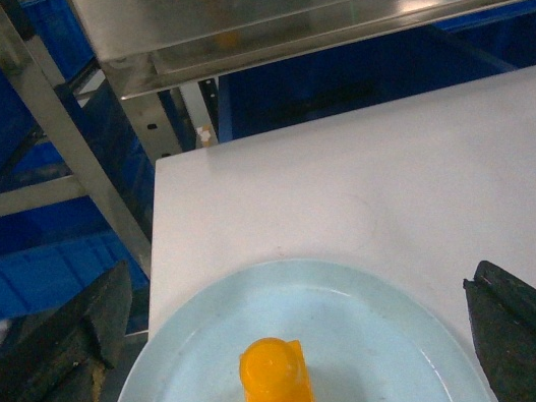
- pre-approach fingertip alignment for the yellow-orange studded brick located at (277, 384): Left: 0 cm; down: 8 cm.
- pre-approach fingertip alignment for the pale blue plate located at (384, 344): Right: 6 cm; down: 12 cm.
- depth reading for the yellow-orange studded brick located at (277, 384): 17 cm.
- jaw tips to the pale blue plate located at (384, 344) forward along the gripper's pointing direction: 7 cm.
